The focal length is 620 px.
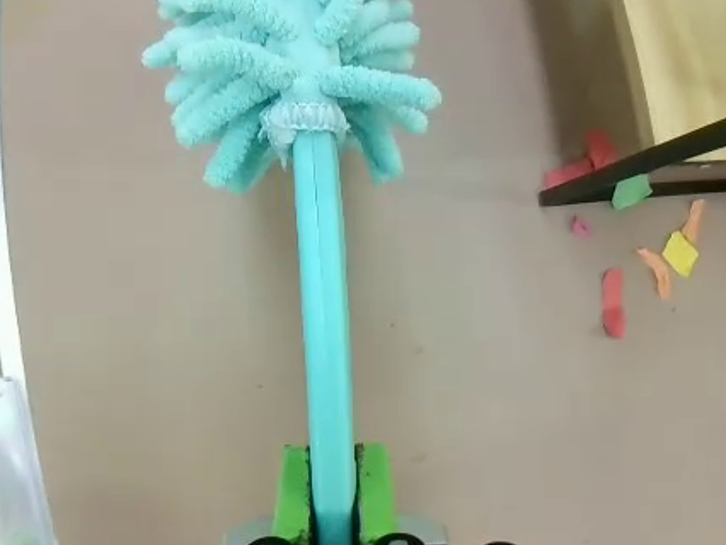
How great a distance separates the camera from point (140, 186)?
42.8 centimetres

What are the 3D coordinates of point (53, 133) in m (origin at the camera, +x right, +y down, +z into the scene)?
(-0.234, -0.110, 0.429)

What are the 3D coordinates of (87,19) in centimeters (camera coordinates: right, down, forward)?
(-20.9, -20.2, 42.8)

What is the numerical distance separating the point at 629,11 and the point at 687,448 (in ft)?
1.054

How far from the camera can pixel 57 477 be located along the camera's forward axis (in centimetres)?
42.9

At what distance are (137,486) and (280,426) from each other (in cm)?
12.3

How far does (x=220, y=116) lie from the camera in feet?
0.454

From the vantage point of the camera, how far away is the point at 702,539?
419 mm

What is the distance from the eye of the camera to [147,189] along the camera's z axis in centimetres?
42.8

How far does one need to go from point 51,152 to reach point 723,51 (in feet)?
1.473

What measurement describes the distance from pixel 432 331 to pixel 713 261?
22.3 cm

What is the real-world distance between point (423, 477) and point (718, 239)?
0.928ft

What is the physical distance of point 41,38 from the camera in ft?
1.406

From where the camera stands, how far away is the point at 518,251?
16.69 inches

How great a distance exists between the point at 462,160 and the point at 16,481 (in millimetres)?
503

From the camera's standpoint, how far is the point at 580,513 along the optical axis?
41.9 centimetres

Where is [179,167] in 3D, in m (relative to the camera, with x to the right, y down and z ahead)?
(-0.129, -0.076, 0.427)

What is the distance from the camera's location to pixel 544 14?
1.385 ft
